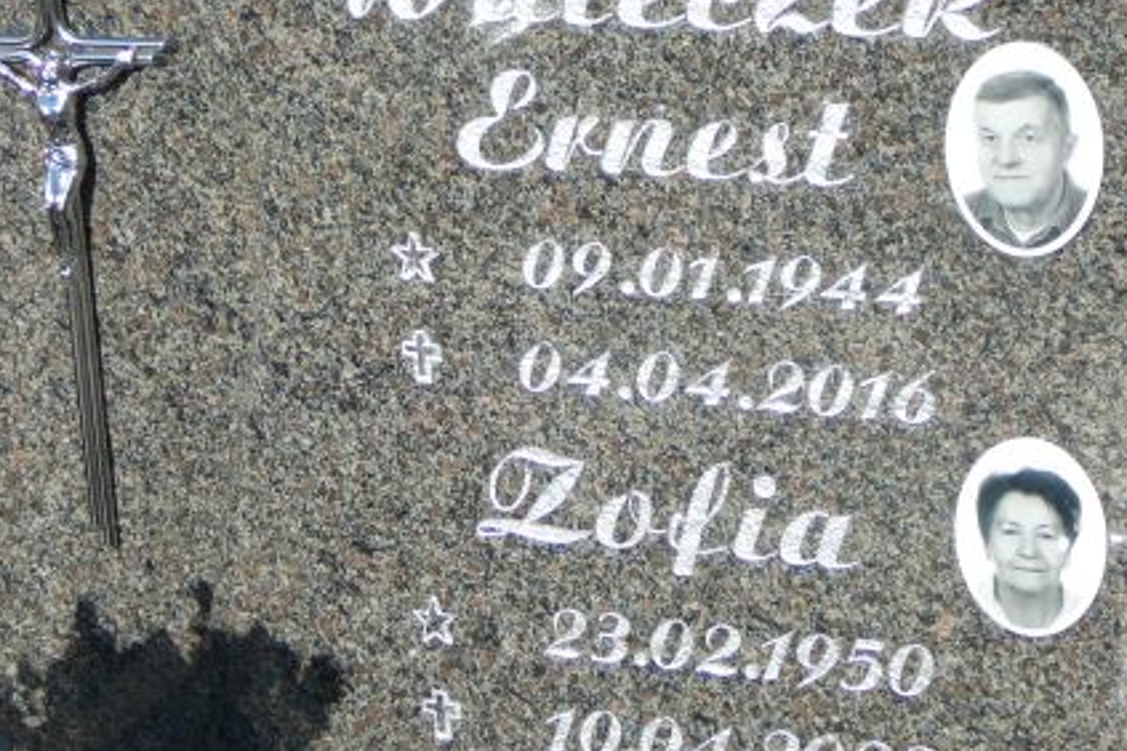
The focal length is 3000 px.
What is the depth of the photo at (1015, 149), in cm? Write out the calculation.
Edges: (1024, 42), (1024, 258)
True size ≈ 14.5 cm
Apparent size = 258 - 42 = 216 px
Distance = focal length · true size / apparent size = 3000 · 14.5 / 216 = 201.4 cm
